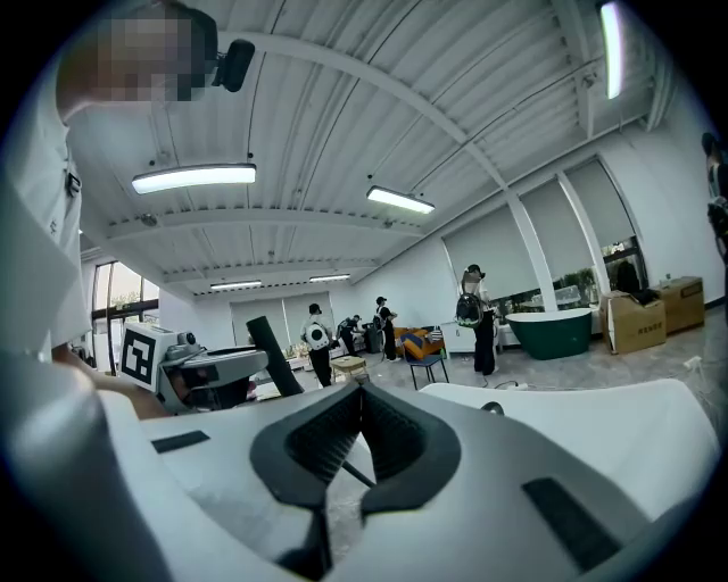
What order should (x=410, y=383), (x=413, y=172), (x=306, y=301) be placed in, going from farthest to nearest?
(x=306, y=301), (x=410, y=383), (x=413, y=172)

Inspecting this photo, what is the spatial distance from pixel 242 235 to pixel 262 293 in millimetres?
2409

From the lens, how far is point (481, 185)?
2231 mm

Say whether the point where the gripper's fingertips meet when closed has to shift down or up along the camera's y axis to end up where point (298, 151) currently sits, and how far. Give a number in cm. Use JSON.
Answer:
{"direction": "up", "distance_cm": 144.0}

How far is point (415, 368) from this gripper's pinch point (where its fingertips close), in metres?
3.311

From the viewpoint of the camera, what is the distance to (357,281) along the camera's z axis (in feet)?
17.886

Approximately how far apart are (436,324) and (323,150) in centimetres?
367.7

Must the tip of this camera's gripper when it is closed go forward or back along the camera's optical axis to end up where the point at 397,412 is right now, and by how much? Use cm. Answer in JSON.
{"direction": "back", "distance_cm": 2.1}

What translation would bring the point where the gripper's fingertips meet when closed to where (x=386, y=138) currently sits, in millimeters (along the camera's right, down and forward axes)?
(223, -1625, 1221)

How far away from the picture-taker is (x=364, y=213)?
2572 mm

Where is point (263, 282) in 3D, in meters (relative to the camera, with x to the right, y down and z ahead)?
(-2.594, -0.391, 4.050)

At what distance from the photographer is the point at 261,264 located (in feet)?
10.858

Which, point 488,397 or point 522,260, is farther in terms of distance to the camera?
point 522,260

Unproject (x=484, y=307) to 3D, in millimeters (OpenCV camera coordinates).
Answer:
(1464, 120, 1858)

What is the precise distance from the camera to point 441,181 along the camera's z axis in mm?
2084

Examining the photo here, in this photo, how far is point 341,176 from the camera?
1745 mm

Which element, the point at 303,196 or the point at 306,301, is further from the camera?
the point at 306,301

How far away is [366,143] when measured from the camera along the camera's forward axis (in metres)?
1.368

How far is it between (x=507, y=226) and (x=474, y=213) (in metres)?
0.644

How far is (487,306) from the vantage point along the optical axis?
1.868 m

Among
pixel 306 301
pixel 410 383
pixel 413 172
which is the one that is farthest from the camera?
pixel 306 301

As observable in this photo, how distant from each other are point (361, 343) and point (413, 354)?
10.260ft

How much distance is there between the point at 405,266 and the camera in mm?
4197

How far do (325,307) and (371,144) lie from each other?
4162mm

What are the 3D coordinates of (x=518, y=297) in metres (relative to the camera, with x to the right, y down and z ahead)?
(2.605, -0.007, 2.345)

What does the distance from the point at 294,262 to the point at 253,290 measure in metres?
1.668

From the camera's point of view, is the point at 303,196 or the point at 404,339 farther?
the point at 404,339
